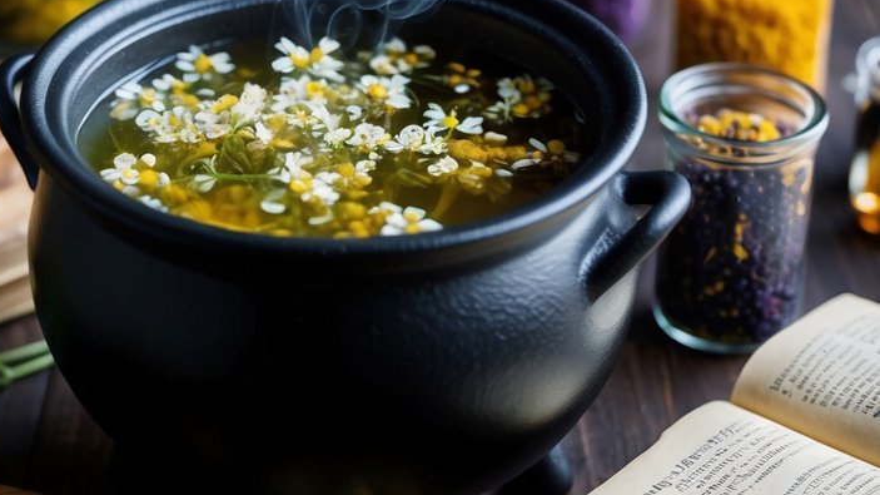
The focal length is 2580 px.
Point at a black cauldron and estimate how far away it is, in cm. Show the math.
Location: (338, 313)
Edges: (34, 216), (625, 325)
Apparent size = √((625 − 34)² + (325 − 216)²) = 601 px
True size ≈ 18.4 cm
Depth = focal length × true size ÷ apparent size = 2580 × 18.4 ÷ 601 = 79.0 cm
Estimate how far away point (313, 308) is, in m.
0.761
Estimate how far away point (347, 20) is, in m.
0.917
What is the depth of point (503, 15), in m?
0.894
